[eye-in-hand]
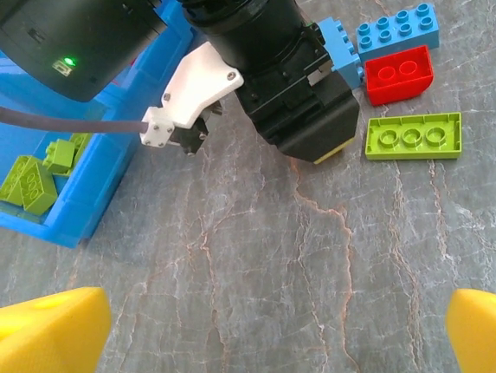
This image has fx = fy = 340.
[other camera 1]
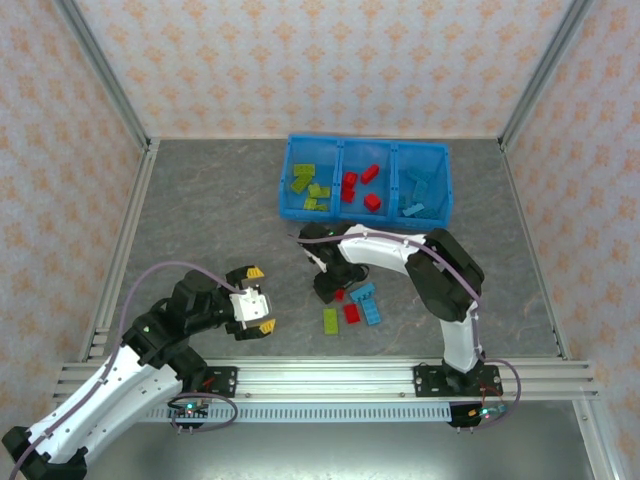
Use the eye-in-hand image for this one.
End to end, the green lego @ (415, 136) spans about 6 cm.
